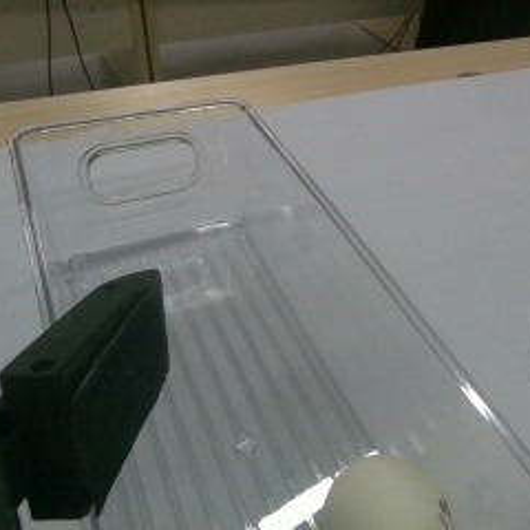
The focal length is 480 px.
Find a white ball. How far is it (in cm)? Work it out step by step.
Position in the image: (387, 497)
Endpoints: (330, 492), (440, 492)
Size in the image = 440 - 330 = 110 px
Actual size ≈ 3.4 cm
Distance from the camera = focal length · actual size / size in the image = 480 · 3.4 / 110 = 14.8 cm
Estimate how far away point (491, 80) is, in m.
0.439
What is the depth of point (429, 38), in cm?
140.1
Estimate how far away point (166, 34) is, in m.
1.378
